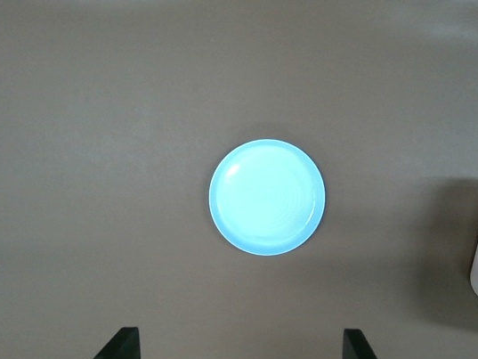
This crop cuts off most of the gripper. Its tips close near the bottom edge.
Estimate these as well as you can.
How close are the fingertips to the light blue plate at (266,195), distance-wise? Tell me briefly. About 41.1 centimeters from the light blue plate.
